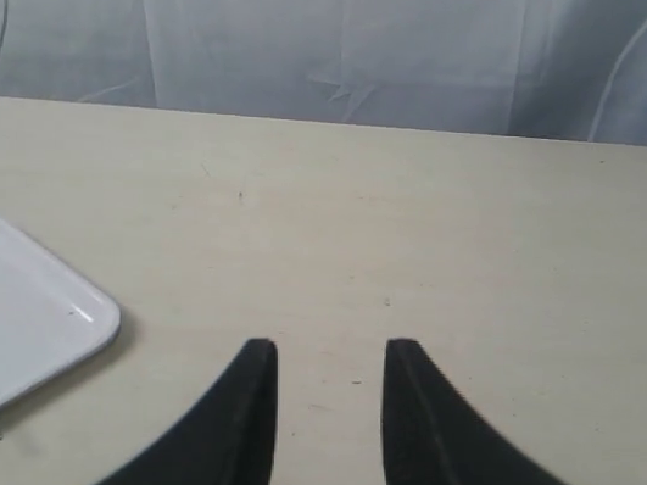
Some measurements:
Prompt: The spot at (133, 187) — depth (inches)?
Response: around 20.9 in

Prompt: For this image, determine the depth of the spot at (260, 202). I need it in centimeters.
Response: around 51.9 cm

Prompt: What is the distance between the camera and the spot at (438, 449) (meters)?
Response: around 0.080 m

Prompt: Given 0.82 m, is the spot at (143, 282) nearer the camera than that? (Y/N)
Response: Y

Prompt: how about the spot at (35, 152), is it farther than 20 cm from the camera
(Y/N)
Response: Y

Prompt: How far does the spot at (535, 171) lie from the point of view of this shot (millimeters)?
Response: around 595 mm

